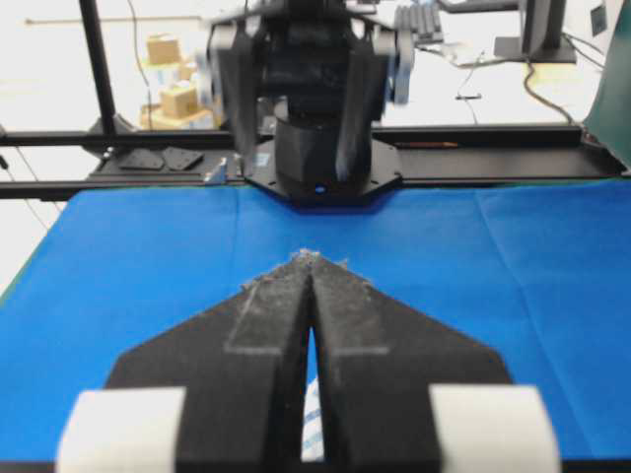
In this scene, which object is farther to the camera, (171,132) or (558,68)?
(558,68)

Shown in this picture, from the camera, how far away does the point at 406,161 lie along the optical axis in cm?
89.8

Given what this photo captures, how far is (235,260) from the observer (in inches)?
26.77

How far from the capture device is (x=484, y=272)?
0.66 m

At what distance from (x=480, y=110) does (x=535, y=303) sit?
0.65 meters

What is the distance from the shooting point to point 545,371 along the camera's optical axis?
21.13 inches

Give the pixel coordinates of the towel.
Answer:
(312, 435)

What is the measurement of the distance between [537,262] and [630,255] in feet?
0.34

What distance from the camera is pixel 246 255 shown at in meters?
0.69

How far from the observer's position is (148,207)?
30.72 inches

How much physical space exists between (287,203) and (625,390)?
0.42 metres

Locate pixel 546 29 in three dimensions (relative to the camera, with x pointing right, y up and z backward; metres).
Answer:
(0.591, 0.549, -1.611)

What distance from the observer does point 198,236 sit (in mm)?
722

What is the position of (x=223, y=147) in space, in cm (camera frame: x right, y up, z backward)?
(-13.1, 14.7, -94.6)

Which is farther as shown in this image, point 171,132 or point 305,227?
point 171,132

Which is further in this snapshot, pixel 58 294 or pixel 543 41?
pixel 543 41

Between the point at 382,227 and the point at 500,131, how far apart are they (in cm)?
32.3

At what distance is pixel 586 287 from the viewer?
63.6 cm
